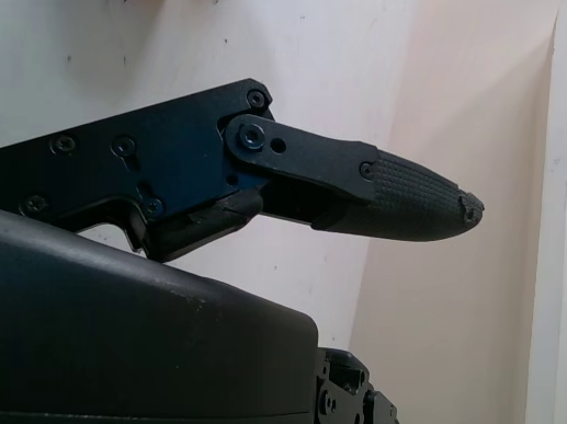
Q: What's the straight distance from the spot at (337,282) over to the pale wall at (469,90) (cm)? Use a full sentence.
A: A straight line from the spot at (337,282) to the pale wall at (469,90) would be 35.8 centimeters long.
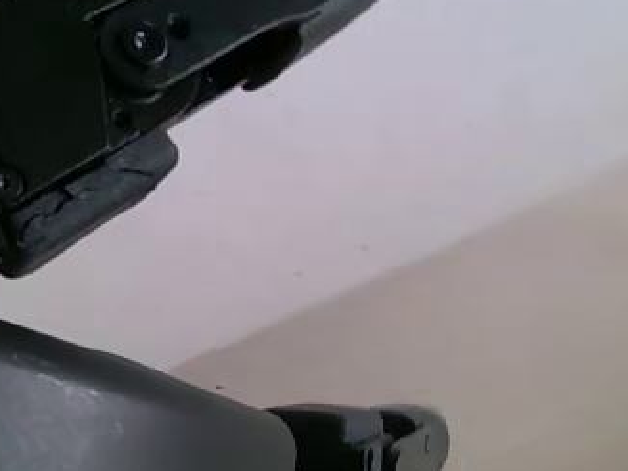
Q: What's the straight distance from the spot at (560,138) over to the spot at (454,16) (cm)? Use a full sentence.
A: A straight line from the spot at (560,138) to the spot at (454,16) would be 19.1 centimeters long.
